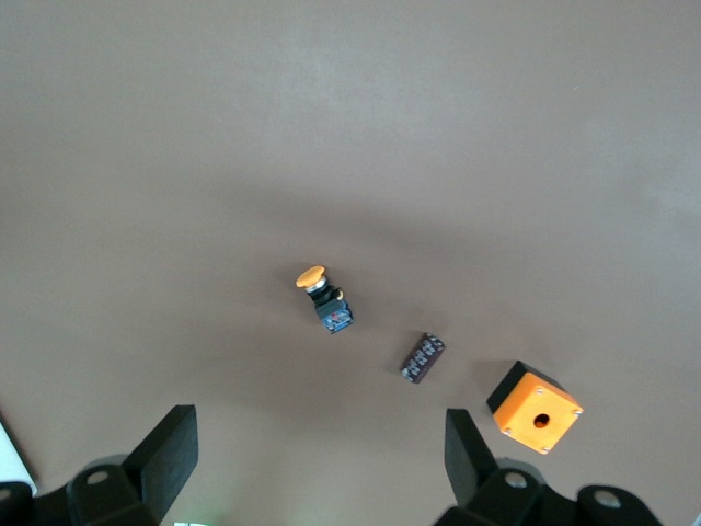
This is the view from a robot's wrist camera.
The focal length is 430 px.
1. How far does the hand have to reach forward to get level with the orange box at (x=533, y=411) (inches)?
Roughly 13.2 inches ahead of the tips.
2. am i left of the orange box
Answer yes or no.
Yes.
